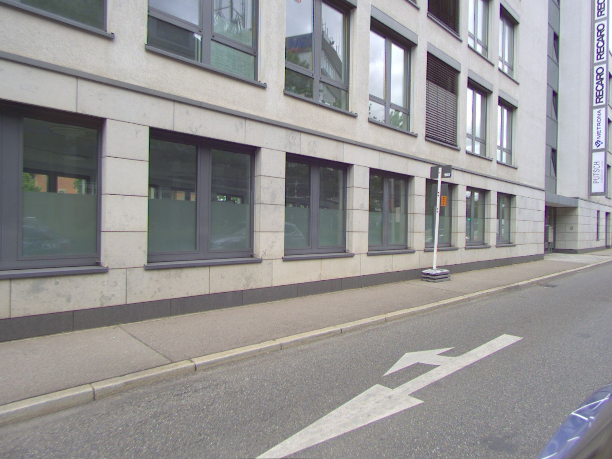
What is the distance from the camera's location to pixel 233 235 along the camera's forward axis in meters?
6.79

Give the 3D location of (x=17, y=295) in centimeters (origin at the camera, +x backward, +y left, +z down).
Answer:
(-431, 345, 76)

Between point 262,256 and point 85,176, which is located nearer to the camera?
point 85,176

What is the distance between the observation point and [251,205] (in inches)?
275

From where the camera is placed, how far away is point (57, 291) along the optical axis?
4.61 meters

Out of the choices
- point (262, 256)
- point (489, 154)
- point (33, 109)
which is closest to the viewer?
point (33, 109)

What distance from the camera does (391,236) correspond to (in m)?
10.3

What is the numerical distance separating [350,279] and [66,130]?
20.6ft

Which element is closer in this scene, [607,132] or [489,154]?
[489,154]

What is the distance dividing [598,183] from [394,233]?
2250cm

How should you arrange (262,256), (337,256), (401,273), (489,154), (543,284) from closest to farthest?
(262,256)
(337,256)
(401,273)
(543,284)
(489,154)

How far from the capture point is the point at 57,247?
480cm

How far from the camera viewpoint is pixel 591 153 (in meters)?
25.6

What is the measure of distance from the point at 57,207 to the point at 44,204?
155 mm

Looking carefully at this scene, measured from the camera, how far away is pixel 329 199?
851 cm

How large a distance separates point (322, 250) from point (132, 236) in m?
4.21

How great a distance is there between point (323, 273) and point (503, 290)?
4.91 metres

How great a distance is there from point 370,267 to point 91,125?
260 inches

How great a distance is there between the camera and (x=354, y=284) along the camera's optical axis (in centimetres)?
882

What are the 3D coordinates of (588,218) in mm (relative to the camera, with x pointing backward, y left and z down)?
(-24938, -17460, -677)

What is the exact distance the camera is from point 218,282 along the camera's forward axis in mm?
6280

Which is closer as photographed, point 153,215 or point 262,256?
point 153,215

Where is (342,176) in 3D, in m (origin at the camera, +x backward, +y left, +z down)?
(-9.08, -0.87, -1.20)
